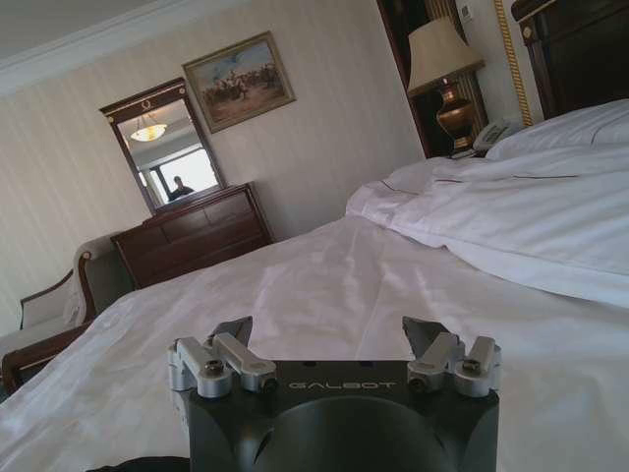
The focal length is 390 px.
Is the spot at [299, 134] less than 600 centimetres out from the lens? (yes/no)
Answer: yes
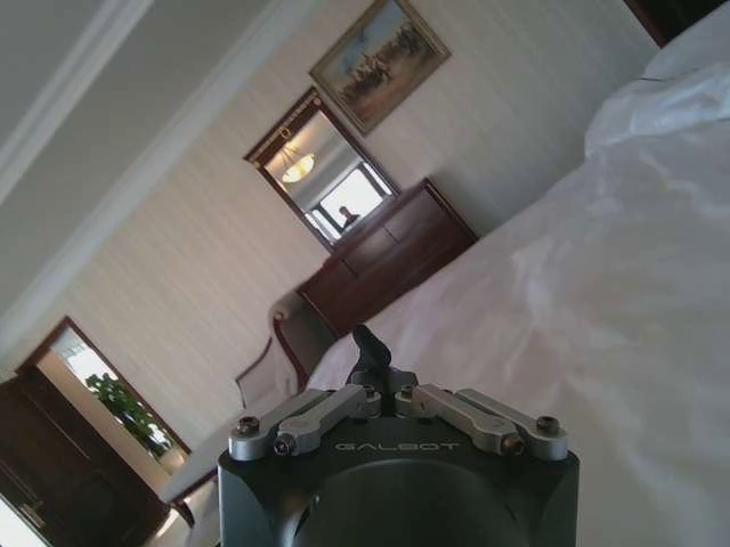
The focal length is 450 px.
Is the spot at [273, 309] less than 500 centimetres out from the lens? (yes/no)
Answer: yes
